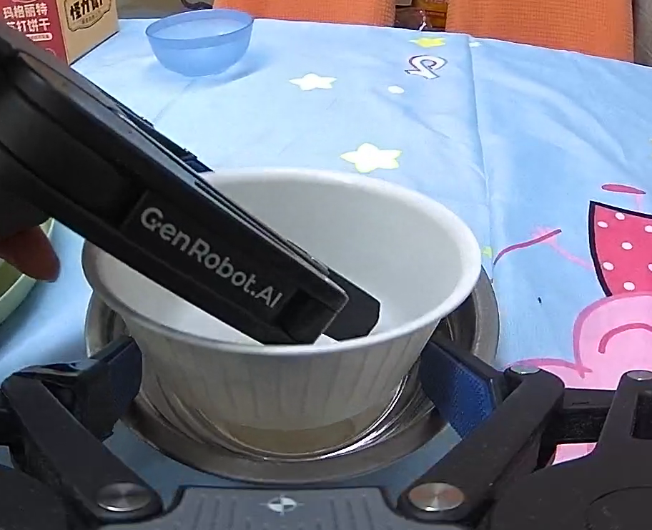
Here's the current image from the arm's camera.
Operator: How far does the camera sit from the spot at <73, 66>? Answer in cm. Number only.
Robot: 49.8
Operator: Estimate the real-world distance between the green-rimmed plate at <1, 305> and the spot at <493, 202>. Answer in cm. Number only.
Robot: 27.5
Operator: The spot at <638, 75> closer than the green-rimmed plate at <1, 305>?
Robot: no
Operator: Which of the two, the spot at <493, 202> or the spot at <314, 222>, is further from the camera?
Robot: spot at <493, 202>
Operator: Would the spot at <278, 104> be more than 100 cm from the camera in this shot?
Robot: no
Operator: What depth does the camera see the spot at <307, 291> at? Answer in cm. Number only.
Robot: 11.0
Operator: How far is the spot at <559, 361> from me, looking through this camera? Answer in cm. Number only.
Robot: 21.9
